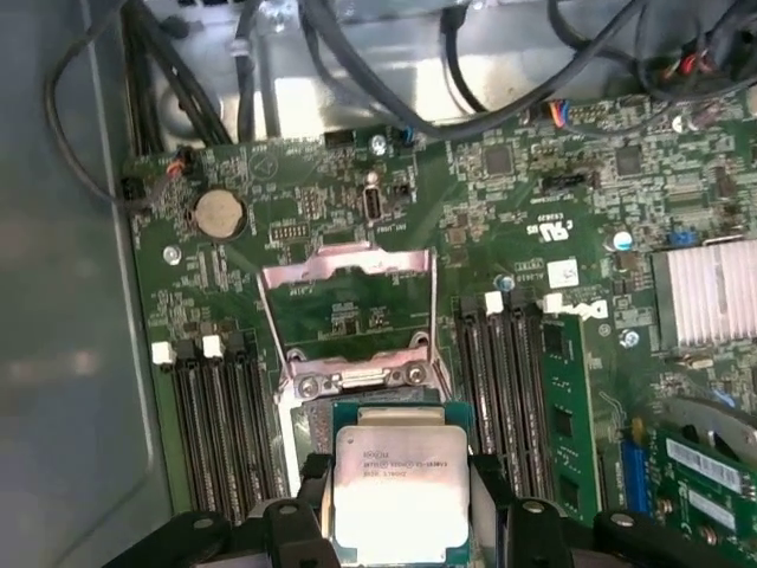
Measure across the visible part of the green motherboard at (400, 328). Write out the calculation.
Actual size ~ 21.9 cm
Edge pixels: (153, 347), (661, 309)
Apparent size = sqrt((661 - 153)**2 + (347 - 309)**2) = 509 px
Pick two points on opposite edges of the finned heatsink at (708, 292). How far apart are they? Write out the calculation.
Actual size ~ 4.1 cm
Edge pixels: (704, 248), (714, 342)
Apparent size = sqrt((714 - 704)**2 + (342 - 248)**2) = 95 px
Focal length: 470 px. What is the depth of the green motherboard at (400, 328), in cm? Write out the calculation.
Depth = focal length * actual size / apparent size = 470 * 21.9 / 509 = 20.2 cm
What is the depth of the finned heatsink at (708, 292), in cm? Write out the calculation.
Depth = focal length * actual size / apparent size = 470 * 4.1 / 95 = 20.3 cm
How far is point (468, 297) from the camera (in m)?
0.19
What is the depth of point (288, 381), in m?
0.20
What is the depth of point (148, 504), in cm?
18.9
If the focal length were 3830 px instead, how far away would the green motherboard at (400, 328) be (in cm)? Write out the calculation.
Depth = focal length * actual size / apparent size = 3830 * 21.9 / 509 = 164.8 cm
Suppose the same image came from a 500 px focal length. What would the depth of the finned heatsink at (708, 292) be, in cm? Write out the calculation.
Depth = focal length * actual size / apparent size = 500 * 4.1 / 95 = 21.6 cm
